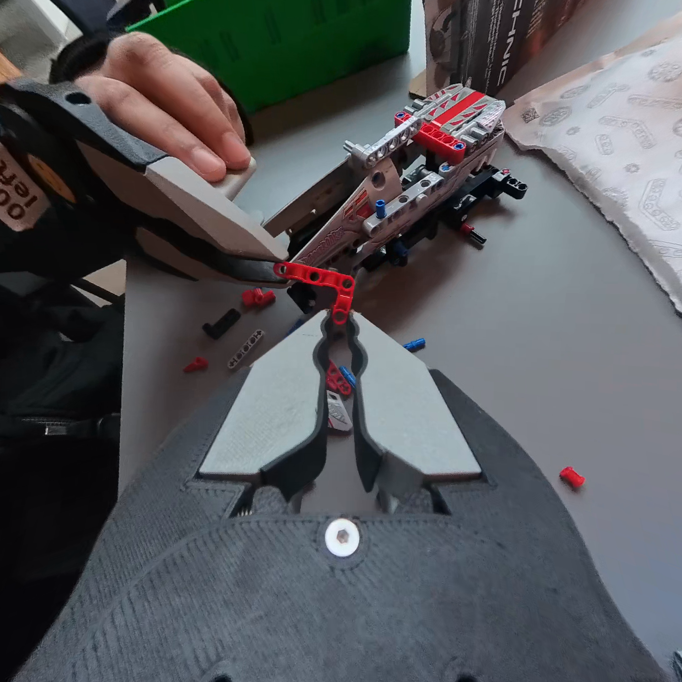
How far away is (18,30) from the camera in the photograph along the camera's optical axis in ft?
9.427

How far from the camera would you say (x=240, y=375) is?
0.092m

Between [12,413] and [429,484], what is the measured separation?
326 millimetres

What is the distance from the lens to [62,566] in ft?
0.763

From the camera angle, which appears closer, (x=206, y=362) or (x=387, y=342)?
(x=387, y=342)

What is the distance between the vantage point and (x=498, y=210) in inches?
8.65

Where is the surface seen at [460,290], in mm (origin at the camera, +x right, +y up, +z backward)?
(86, 36, -205)

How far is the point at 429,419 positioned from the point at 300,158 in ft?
1.031

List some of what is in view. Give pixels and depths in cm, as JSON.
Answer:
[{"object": "red L-shaped beam", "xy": [324, 282], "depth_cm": 13.6}, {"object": "grey table", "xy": [535, 350], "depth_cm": 17.9}, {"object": "paper bag", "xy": [609, 129], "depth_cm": 20.1}, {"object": "green bin", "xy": [295, 44], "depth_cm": 29.2}]

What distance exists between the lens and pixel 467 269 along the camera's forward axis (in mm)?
210

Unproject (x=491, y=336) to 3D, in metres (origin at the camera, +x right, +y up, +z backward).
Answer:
(0.100, 0.003, -0.189)

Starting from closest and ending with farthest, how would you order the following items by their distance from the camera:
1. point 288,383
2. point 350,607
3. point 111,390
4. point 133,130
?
point 350,607, point 288,383, point 133,130, point 111,390

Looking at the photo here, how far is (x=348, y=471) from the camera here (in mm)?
182

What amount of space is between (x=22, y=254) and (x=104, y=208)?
266 millimetres

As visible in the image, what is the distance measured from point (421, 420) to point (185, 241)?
14.9 cm

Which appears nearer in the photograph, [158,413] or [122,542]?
[122,542]

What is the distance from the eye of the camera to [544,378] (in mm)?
173

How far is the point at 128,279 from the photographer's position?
0.984 ft
